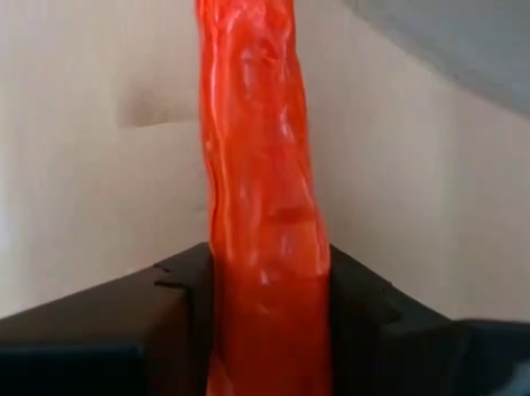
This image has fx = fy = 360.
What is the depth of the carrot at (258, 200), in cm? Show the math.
True size ~ 2.5 cm
Opposite edges: (209, 202), (315, 199)
Size in the image = sqrt((315 - 209)**2 + (202 - 199)**2) = 106 px
Distance from the camera = focal length * true size / size in the image = 360 * 2.5 / 106 = 8.5 cm
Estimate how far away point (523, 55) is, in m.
0.098
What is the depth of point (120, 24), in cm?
11.5
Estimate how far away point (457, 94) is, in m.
0.101
